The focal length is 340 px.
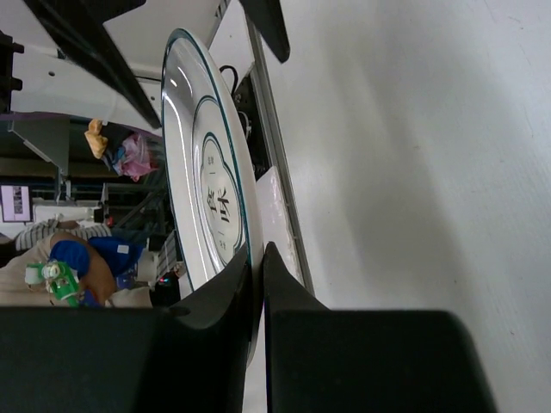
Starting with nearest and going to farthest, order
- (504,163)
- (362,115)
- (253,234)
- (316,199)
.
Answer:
(253,234), (504,163), (362,115), (316,199)

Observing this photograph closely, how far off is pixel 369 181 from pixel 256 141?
0.862 feet

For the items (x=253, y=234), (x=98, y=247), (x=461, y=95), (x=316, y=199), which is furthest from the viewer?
(x=98, y=247)

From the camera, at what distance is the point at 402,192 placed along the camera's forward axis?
330 millimetres

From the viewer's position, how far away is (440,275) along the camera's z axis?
29.5cm

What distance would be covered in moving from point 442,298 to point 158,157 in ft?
8.166

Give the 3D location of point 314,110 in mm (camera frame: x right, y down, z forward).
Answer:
(52, -135, 450)

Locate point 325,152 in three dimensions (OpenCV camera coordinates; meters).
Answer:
(0.064, -0.075, 0.430)

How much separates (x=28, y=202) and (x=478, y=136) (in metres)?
3.332

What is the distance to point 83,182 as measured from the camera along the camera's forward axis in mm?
3142

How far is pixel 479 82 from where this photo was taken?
0.876 feet

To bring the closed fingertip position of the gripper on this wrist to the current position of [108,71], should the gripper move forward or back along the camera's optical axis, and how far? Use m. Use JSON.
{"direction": "forward", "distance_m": 0.036}

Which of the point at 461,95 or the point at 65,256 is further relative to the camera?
the point at 65,256

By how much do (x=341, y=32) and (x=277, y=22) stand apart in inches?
9.93

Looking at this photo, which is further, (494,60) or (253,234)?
(494,60)

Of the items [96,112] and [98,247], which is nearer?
[96,112]

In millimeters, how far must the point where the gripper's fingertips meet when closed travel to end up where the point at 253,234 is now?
27

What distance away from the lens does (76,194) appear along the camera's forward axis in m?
3.073

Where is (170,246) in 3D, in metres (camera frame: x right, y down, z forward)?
(-0.311, 0.102, 0.991)

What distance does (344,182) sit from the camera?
40.0 cm

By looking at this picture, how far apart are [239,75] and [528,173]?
527 mm

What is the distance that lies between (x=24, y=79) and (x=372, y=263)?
45.3cm

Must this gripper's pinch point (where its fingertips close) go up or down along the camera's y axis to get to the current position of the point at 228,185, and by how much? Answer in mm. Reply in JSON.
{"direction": "up", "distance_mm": 31}

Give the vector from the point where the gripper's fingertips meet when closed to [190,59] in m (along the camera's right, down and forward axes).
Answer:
(-0.037, -0.094, 0.022)

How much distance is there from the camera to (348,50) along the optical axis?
0.395 metres

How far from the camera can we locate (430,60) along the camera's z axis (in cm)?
30.3

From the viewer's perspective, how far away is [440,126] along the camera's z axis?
29.6 cm
